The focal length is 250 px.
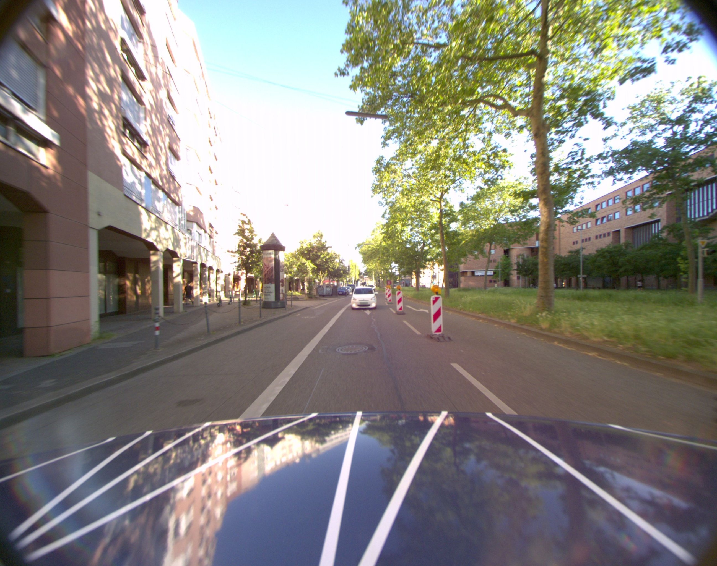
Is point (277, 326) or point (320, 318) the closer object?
point (277, 326)

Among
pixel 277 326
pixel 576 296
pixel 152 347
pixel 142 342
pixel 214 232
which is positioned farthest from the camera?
pixel 214 232

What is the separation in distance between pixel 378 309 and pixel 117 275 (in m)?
14.8

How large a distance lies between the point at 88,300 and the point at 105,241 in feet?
14.4

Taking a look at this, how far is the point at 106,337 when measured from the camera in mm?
7147

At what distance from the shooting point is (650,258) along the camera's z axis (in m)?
26.9

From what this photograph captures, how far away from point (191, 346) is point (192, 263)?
13761 mm

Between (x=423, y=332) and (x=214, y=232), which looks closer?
(x=423, y=332)

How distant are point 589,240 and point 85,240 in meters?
83.1

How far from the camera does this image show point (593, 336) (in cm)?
570

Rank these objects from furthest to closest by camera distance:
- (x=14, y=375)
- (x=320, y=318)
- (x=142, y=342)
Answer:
(x=320, y=318)
(x=142, y=342)
(x=14, y=375)

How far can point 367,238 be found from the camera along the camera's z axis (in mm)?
58238

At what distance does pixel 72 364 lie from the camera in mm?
5416

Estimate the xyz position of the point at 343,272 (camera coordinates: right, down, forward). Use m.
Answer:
(-4.08, -3.45, 63.09)

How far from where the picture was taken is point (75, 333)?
6.14 meters

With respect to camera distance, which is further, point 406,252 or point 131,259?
point 406,252

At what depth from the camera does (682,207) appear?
14444 mm

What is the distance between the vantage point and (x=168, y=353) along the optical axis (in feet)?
20.6

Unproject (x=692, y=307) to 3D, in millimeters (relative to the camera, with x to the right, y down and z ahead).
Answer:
(15659, 1036, 11848)

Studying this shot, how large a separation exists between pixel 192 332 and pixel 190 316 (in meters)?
5.86

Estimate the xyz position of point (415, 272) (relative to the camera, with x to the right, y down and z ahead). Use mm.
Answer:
(6853, -1693, 31021)

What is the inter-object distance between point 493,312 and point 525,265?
4397cm

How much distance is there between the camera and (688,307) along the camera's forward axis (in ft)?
39.7
